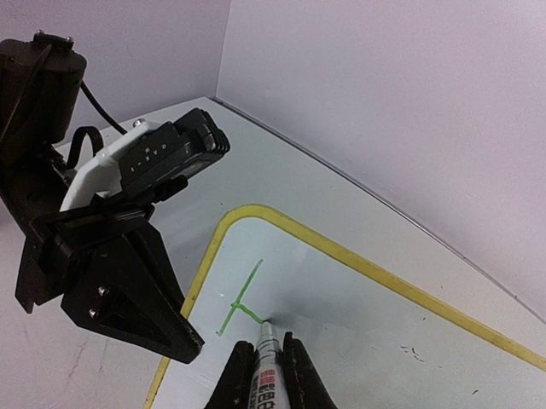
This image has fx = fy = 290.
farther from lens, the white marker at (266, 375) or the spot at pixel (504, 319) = the spot at pixel (504, 319)
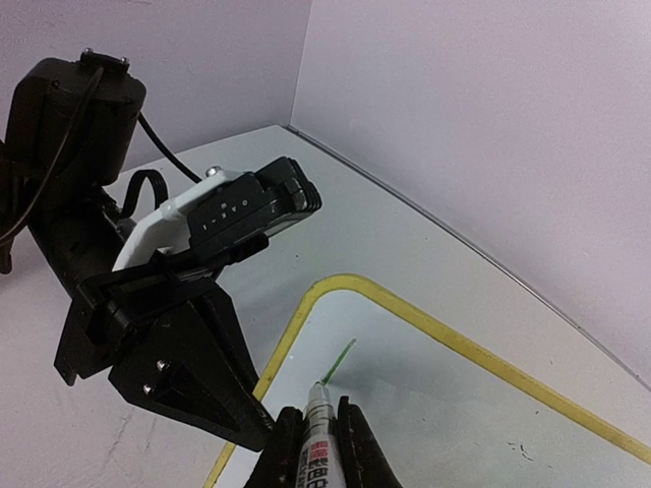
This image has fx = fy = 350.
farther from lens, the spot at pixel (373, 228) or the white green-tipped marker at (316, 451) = the spot at pixel (373, 228)
